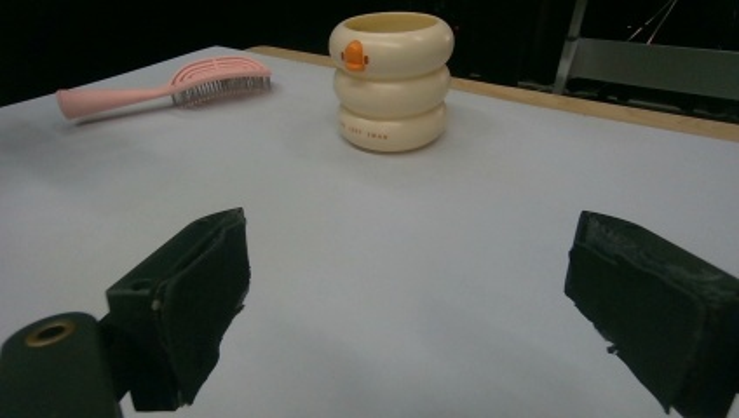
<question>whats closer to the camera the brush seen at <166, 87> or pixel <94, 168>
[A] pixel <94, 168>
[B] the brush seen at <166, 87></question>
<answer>[A]</answer>
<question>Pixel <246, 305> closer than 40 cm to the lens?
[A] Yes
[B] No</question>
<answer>[A]</answer>
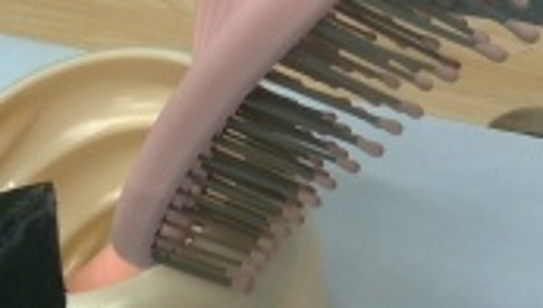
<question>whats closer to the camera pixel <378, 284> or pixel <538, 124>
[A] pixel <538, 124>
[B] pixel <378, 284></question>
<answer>[B]</answer>
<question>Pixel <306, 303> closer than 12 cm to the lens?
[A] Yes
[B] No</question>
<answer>[B]</answer>
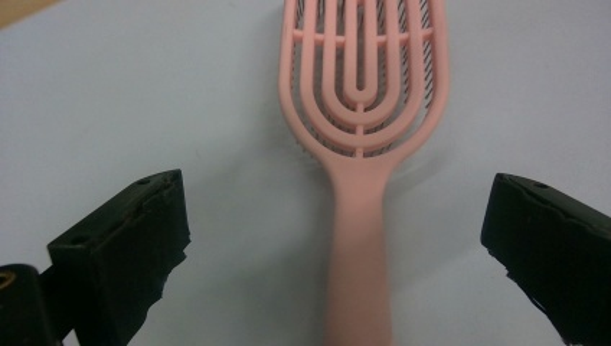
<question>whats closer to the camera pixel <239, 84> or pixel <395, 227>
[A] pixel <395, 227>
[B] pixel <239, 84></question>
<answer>[A]</answer>
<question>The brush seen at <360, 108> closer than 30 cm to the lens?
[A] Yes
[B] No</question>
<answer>[A]</answer>
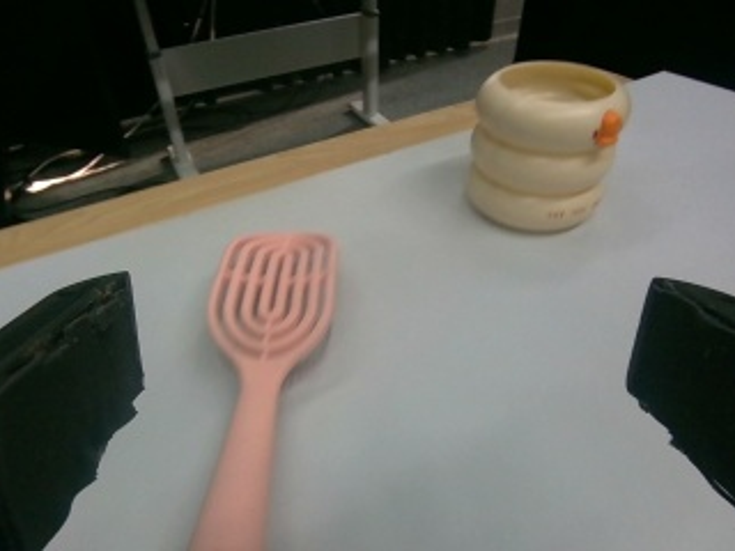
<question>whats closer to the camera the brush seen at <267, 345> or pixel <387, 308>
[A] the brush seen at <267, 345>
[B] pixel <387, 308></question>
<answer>[A]</answer>
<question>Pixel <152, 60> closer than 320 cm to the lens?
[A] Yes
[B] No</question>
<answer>[A]</answer>
